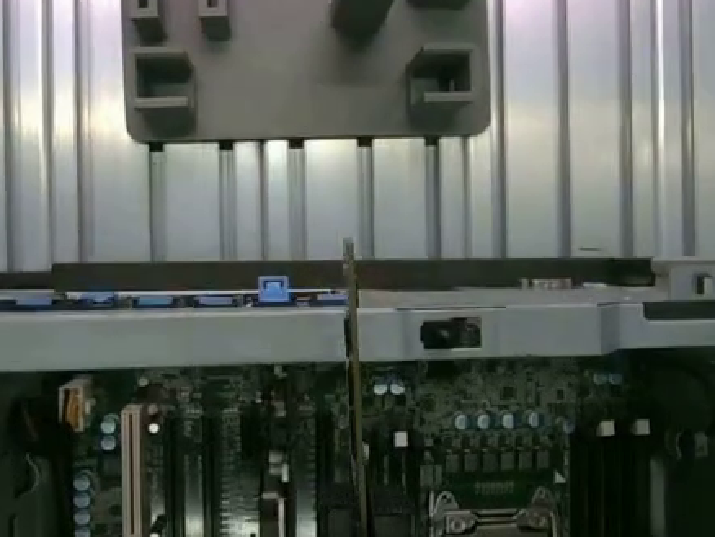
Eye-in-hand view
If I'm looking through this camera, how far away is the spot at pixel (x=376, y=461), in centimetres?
35.4 centimetres
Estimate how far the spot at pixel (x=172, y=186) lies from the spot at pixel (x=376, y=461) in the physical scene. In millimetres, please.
190 millimetres
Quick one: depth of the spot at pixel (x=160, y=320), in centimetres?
19.5 centimetres
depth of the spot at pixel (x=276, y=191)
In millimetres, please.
367 millimetres
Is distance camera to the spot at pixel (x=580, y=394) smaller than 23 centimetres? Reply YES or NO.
NO
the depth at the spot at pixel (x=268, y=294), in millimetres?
237 millimetres
